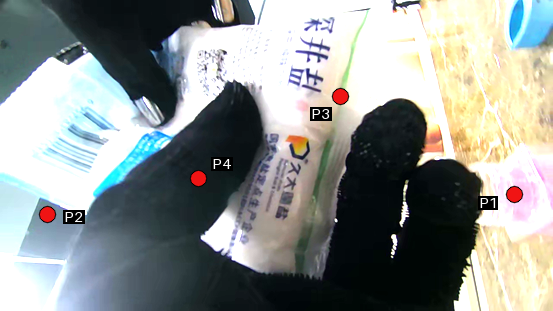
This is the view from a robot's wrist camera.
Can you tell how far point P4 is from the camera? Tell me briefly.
Depth: 2.8 inches.
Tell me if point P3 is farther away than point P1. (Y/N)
N
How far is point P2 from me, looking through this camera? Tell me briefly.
Looks like 71.1 inches.
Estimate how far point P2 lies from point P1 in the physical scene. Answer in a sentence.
I'd say 102.2 inches.
